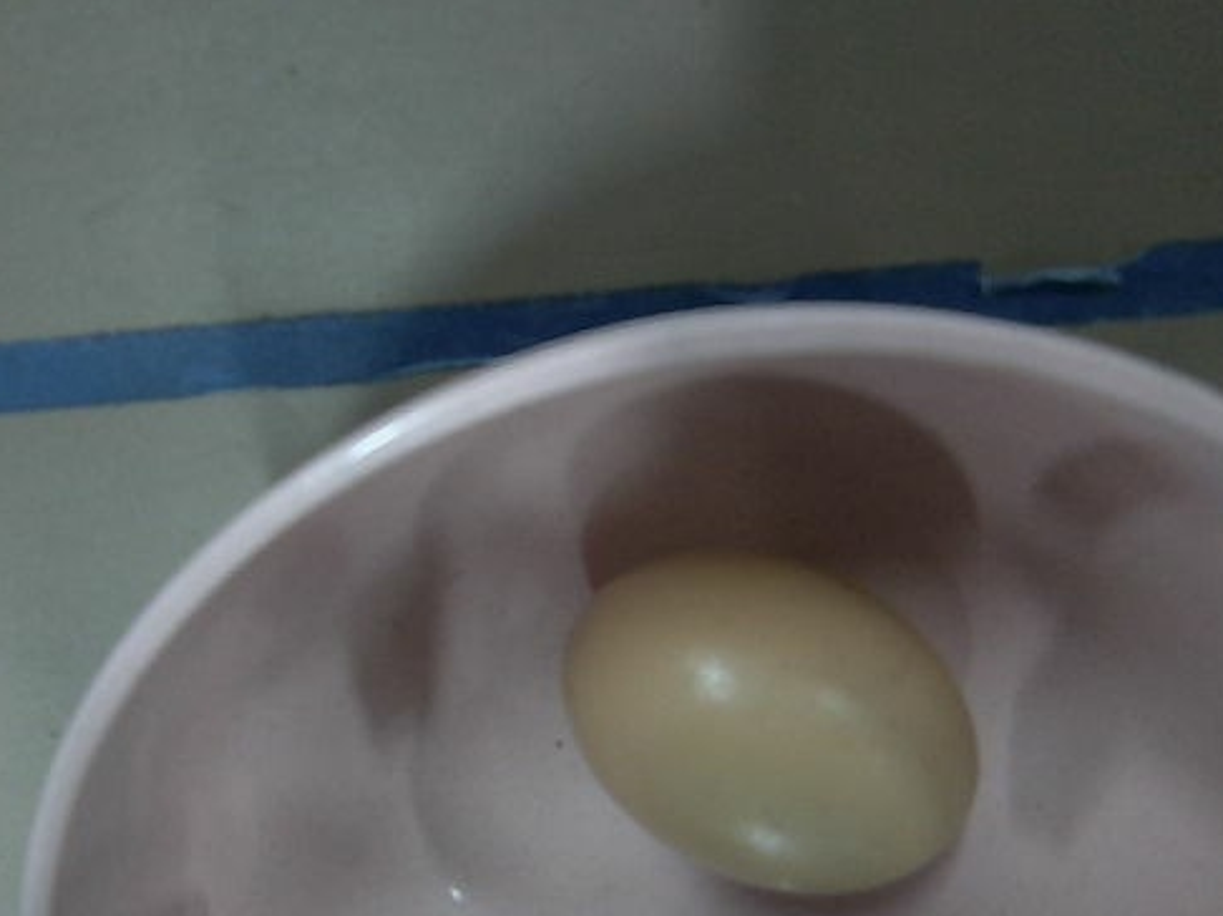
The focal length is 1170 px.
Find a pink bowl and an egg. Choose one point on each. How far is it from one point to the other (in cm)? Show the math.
Pink bowl: at (318, 783), depth ≈ 16.3 cm
Egg: at (761, 713), depth ≈ 14.4 cm
Difference across the image ≈ 6.0 cm
Depth difference = 16.3 - 14.4 = 1.9 cm
Distance = sqrt(difference across the image^2 + depth difference^2) = sqrt(6.0^2 + 1.9^2) = 6.3 cm
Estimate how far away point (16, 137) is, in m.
0.15
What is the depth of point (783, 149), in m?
0.15
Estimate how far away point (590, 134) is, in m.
0.15
